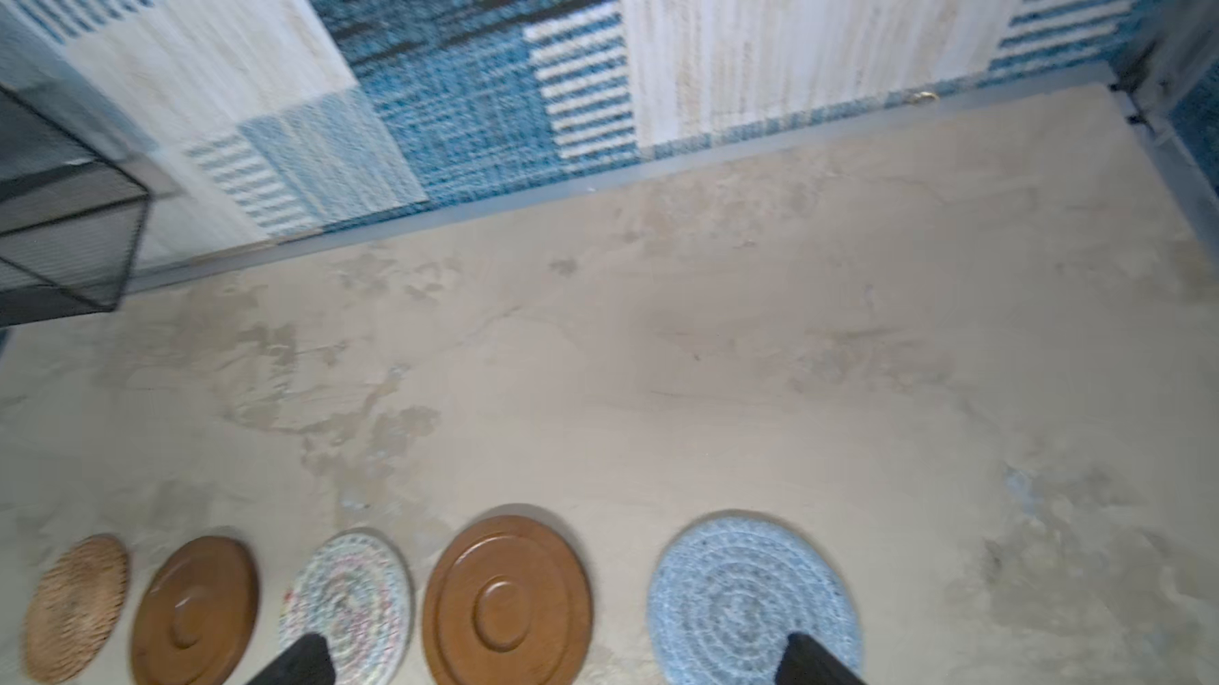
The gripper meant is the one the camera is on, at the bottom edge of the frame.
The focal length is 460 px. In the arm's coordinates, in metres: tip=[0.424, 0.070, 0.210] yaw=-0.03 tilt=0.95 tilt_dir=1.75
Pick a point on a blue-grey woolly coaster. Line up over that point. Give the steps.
Blue-grey woolly coaster: at (743, 587)
Going straight down, the gripper lands at: (653, 655)
Offset right in the picture ~ 0.053 m
Offset up in the picture ~ 0.033 m
Picture right, in the arm's axes = (cos(yaw), sin(yaw)) = (cos(-0.03), sin(-0.03)) = (1.000, -0.030)
Picture up, in the arm's axes = (-sin(yaw), cos(yaw)) = (0.030, 1.000)
Move = offset right * picture right + offset up * picture up = 0.053 * (1.000, -0.030) + 0.033 * (0.030, 1.000) = (0.054, 0.031) m
Goal = tip + move = (0.424, 0.070) + (0.054, 0.031) = (0.478, 0.101) m
Length of the move = sqrt(0.054**2 + 0.031**2) = 0.062 m
Lined up before moving (within 0.02 m)? 0.062 >= 0.02, so no
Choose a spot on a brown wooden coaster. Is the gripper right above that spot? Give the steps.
Brown wooden coaster: at (505, 610)
Going straight down, the gripper lands at: (653, 655)
Offset right in the picture ~ -0.088 m
Offset up in the picture ~ 0.023 m
Picture right, in the arm's axes = (cos(yaw), sin(yaw)) = (cos(-0.03), sin(-0.03)) = (1.000, -0.030)
Picture up, in the arm's axes = (-sin(yaw), cos(yaw)) = (0.030, 1.000)
Move = offset right * picture right + offset up * picture up = -0.088 * (1.000, -0.030) + 0.023 * (0.030, 1.000) = (-0.087, 0.026) m
Goal = tip + move = (0.424, 0.070) + (-0.087, 0.026) = (0.337, 0.096) m
Length of the move = sqrt((-0.087)**2 + 0.026**2) = 0.091 m
Lined up (within 0.02 m)? 0.091 >= 0.02, so no
